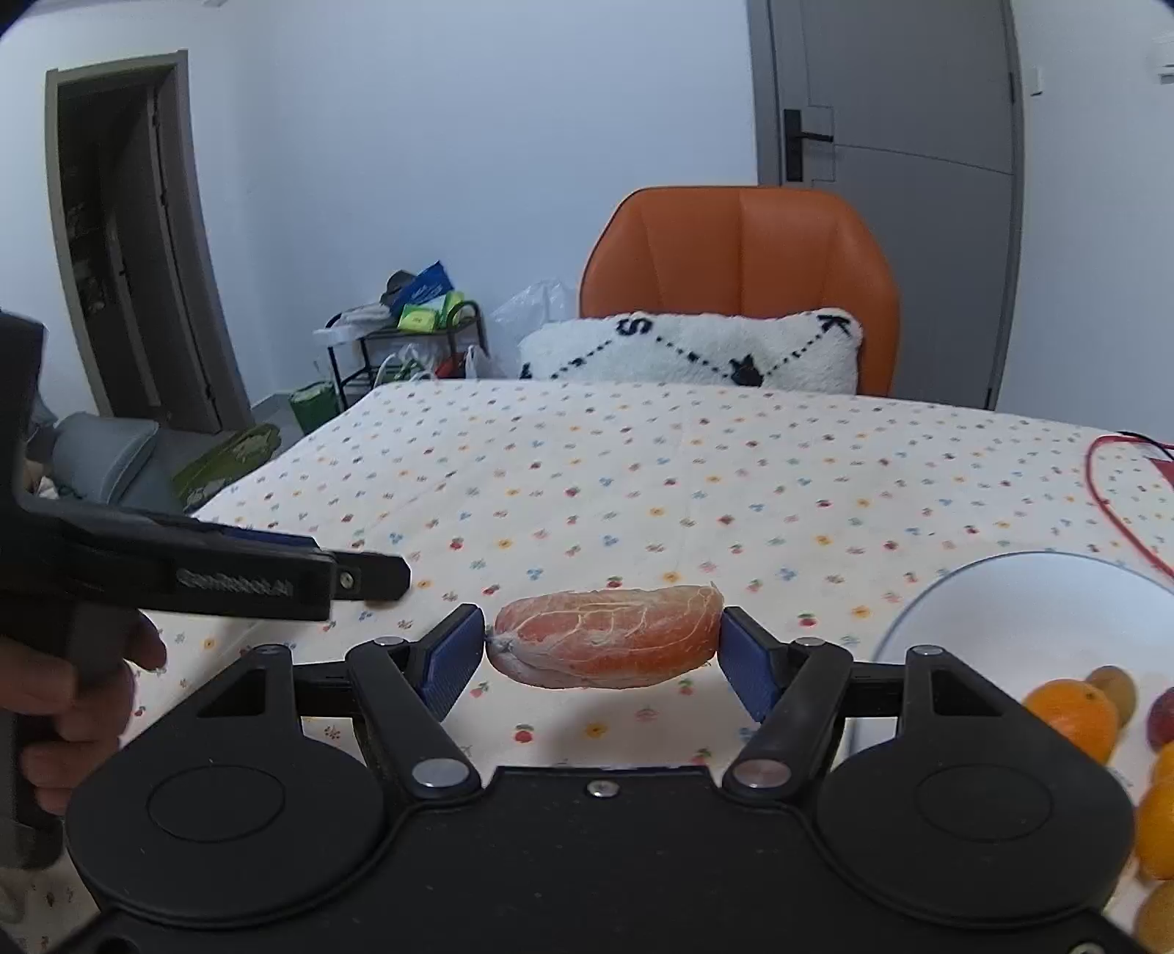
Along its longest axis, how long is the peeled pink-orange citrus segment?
56 millimeters
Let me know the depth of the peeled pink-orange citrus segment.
123 millimeters
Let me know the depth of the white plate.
169 millimeters
